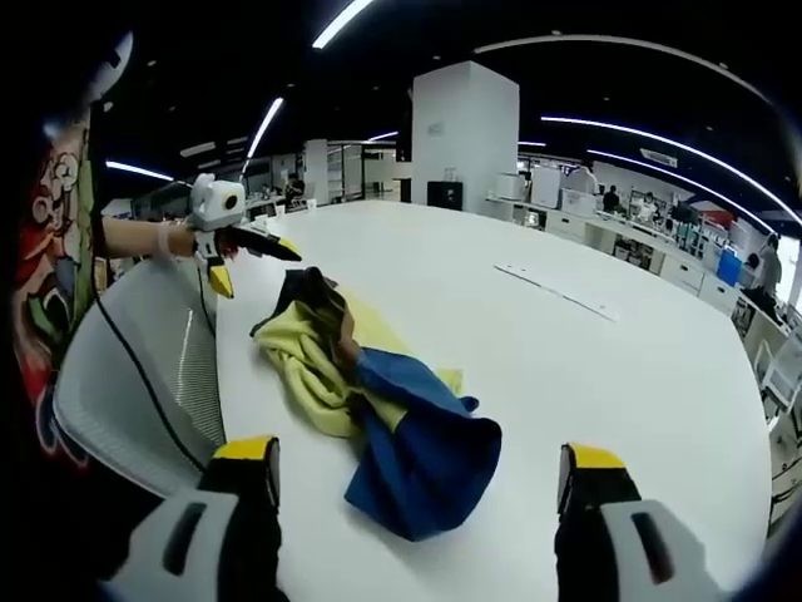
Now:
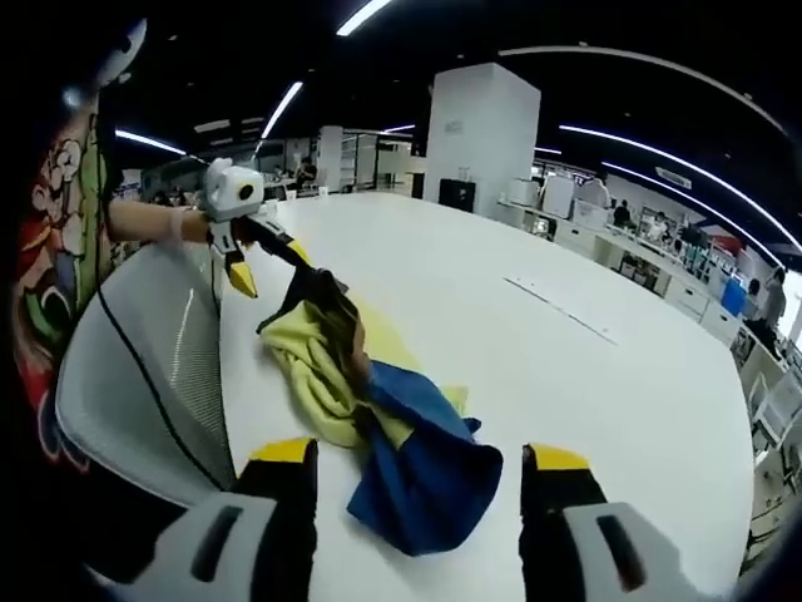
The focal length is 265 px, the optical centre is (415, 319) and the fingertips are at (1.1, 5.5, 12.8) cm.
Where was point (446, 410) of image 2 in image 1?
[440, 389]
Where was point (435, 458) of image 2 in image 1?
[431, 438]
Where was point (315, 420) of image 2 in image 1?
[309, 413]
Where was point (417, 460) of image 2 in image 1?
[414, 442]
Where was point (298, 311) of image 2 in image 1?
[290, 312]
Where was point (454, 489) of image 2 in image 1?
[453, 469]
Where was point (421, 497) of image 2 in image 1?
[420, 480]
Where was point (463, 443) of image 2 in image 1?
[458, 418]
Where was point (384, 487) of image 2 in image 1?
[380, 473]
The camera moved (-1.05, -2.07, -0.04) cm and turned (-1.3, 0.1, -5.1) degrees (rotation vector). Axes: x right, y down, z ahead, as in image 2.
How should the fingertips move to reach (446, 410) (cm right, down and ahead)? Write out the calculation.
In image 1: (440, 389)
Lens distortion: too large to triangulate
Depth by eye ~ 19.2 cm
Right of the camera ~ 2.4 cm
Down from the camera ~ 6.9 cm
From the fingertips = (right, down, depth) - fingertips = (2.4, 6.9, 19.2) - (1.1, 5.5, 12.8) = (1.3, 1.4, 6.4) cm
Is that point where the fingertips would close? no
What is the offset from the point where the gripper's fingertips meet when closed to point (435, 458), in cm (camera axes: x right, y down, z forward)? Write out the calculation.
In image 1: (431, 438)
Lens distortion: too large to triangulate
Depth by eye ~ 16.6 cm
Right of the camera ~ 1.4 cm
Down from the camera ~ 9.6 cm
From the fingertips = (right, down, depth) - fingertips = (1.4, 9.6, 16.6) - (1.1, 5.5, 12.8) = (0.3, 4.1, 3.8) cm
Is that point where the fingertips would close? no
